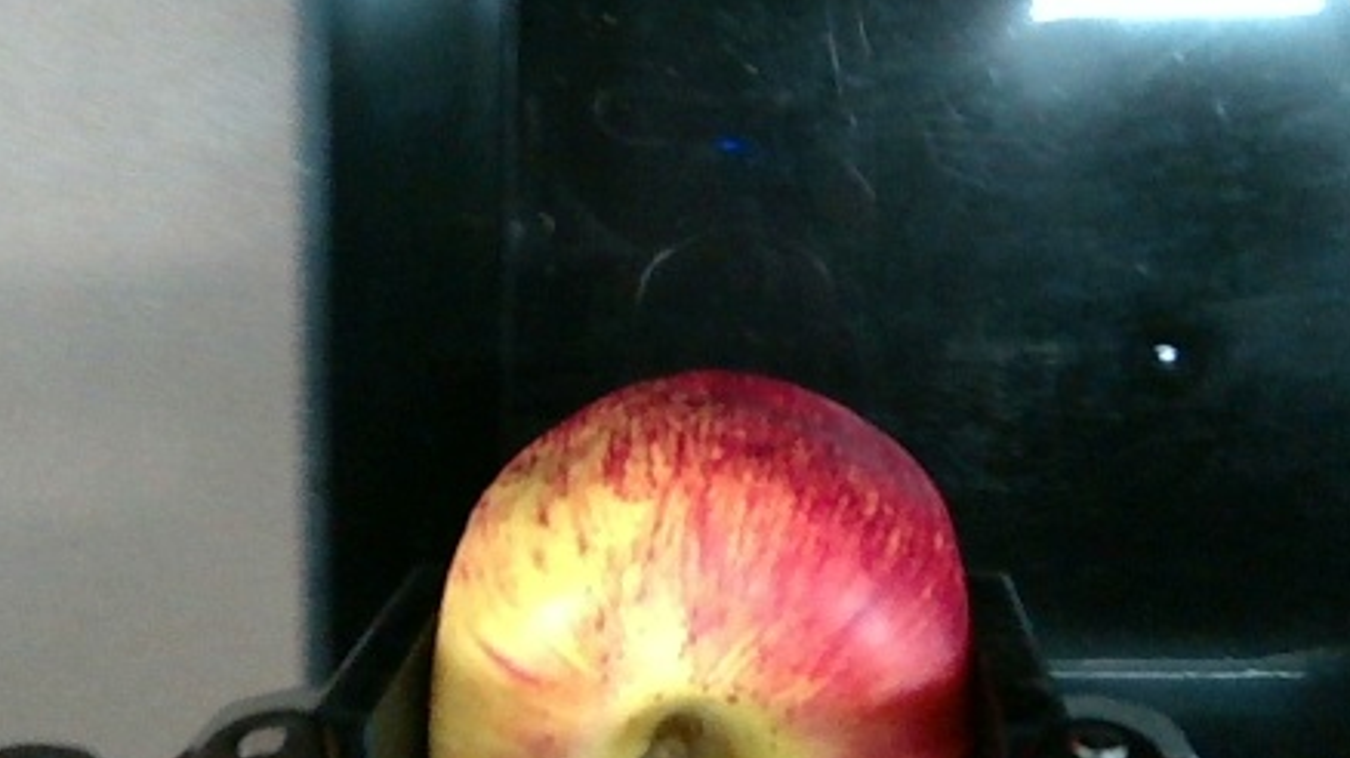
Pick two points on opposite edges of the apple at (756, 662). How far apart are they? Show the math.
True span ≈ 6.0 cm
Opposite edges: (436, 662), (969, 662)
Span in the image = 969 - 436 = 533 px
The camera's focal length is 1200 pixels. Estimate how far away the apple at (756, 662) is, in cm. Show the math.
Depth = focal length * true span / span in the image = 1200 * 6.0 / 533 = 13.5 cm
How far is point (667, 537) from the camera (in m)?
0.131
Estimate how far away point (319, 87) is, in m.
0.164
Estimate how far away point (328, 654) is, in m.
0.172
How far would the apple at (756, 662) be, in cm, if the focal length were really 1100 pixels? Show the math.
Depth = focal length * true span / span in the image = 1100 * 6.0 / 533 = 12.4 cm
